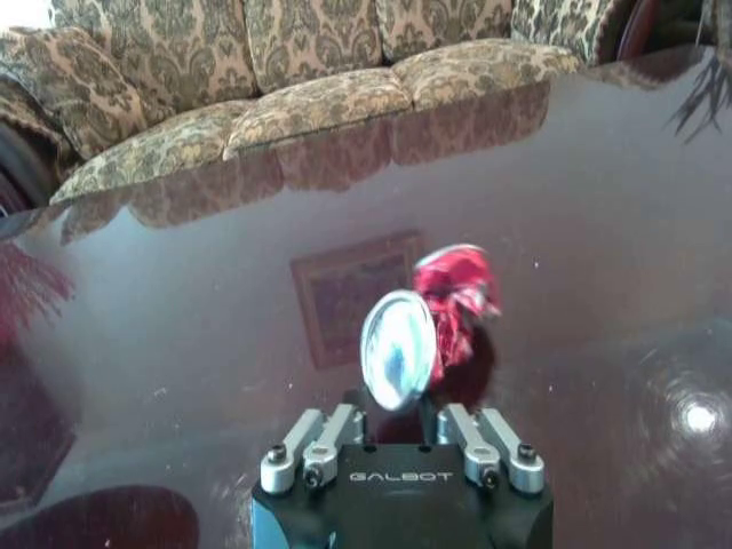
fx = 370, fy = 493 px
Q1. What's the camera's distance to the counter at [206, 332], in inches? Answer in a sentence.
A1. Seen from the camera, the counter at [206, 332] lies at a depth of 13.5in.

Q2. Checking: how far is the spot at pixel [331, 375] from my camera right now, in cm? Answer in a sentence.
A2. In camera coordinates, the spot at pixel [331, 375] has a depth of 27.2cm.

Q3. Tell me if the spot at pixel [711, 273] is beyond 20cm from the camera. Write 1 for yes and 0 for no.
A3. 1

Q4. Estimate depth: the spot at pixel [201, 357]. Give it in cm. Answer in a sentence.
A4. From where the picture was taken, the spot at pixel [201, 357] is about 31.6cm away.

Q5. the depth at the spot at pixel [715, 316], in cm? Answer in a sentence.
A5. The camera sees the spot at pixel [715, 316] at a depth of 24.6cm.

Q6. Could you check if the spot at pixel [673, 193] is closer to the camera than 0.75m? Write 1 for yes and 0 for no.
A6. 1

